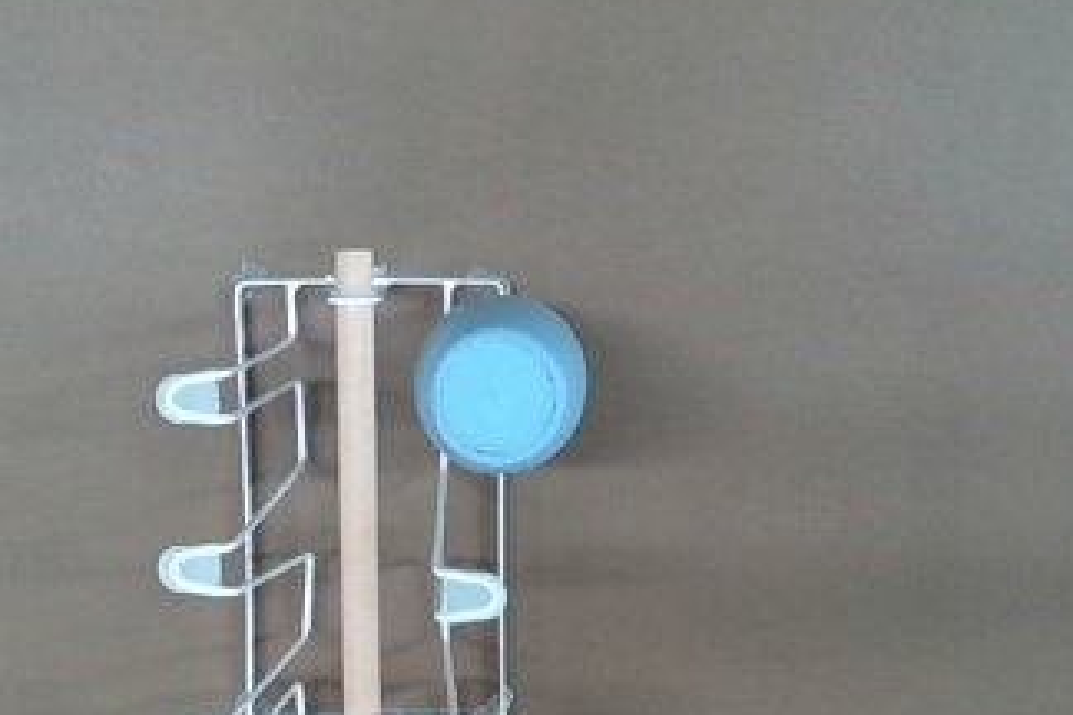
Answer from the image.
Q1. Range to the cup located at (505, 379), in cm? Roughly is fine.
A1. 48cm.

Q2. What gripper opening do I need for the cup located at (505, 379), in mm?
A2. 66mm.

